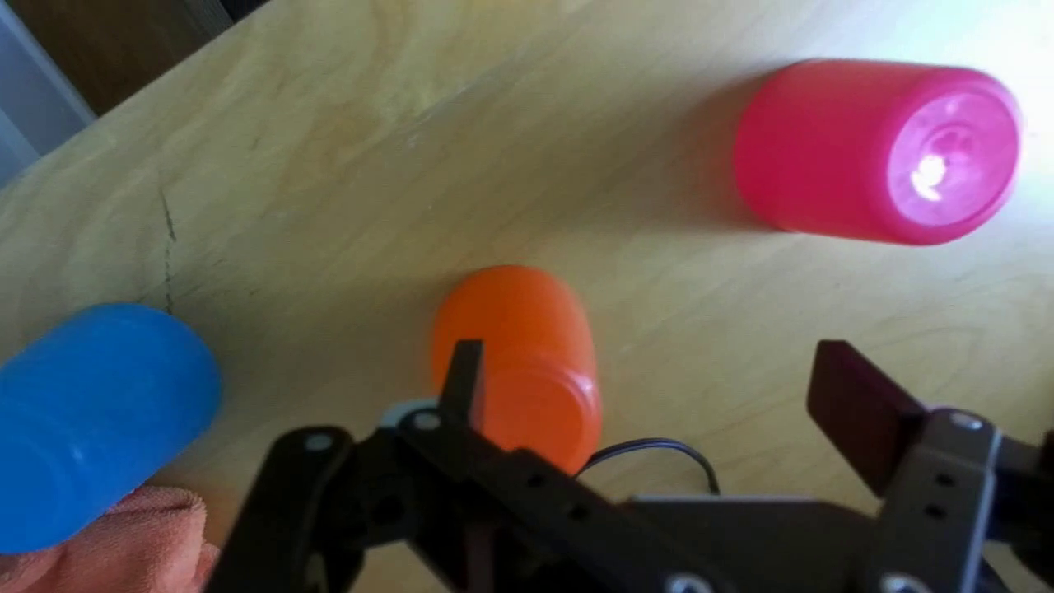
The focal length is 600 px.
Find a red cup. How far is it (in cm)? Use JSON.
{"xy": [879, 141], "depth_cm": 19.1}
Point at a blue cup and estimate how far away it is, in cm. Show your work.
Position in the image: (111, 384)
Endpoints: (25, 349), (133, 488)
Span in pixels = sqrt((133 - 25)^2 + (488 - 349)^2) = 176 px
Real span: about 6.5 cm
Depth = focal length * real span / span in pixels = 600 * 6.5 / 176 = 22.2 cm
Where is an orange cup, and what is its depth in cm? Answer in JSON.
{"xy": [514, 310], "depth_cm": 23.5}
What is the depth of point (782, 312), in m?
0.297
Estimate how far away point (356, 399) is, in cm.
29.0
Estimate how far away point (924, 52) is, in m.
0.266
